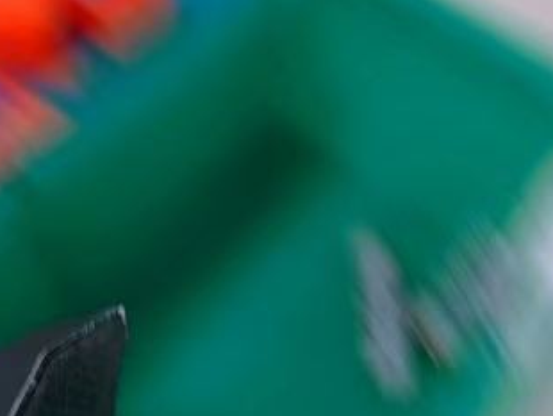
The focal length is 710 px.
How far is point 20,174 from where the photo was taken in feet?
0.554

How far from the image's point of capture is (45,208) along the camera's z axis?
0.178 metres

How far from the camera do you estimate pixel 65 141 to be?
17.6 centimetres

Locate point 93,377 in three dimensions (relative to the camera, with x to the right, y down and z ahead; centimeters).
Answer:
(-2.2, 2.1, 8.4)

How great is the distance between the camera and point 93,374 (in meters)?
0.084

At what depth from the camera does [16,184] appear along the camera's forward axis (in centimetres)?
16.9

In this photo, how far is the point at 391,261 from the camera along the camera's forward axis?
0.231 meters

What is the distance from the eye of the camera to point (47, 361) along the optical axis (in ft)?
0.238

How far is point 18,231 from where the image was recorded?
6.81 inches

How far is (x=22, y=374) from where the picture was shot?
0.231 ft
